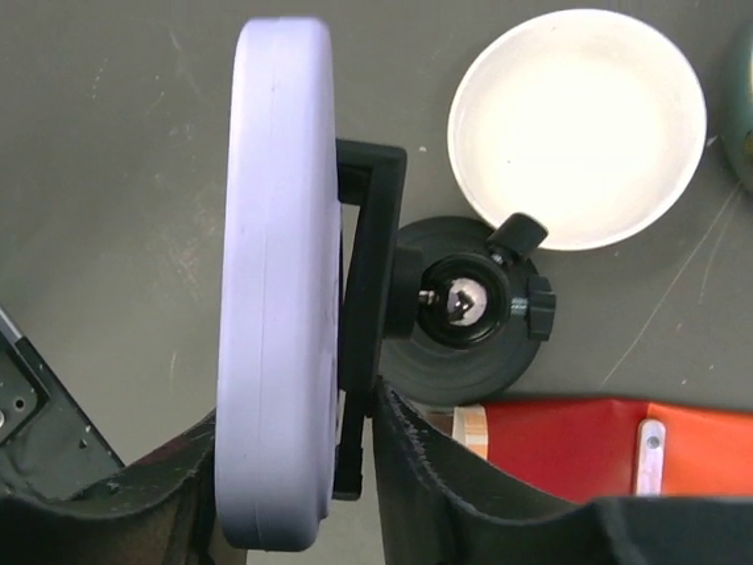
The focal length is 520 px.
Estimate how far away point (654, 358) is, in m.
0.291
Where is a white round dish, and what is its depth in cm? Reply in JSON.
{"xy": [578, 115], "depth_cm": 27.2}
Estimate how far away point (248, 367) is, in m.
0.080
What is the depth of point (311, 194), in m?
0.083
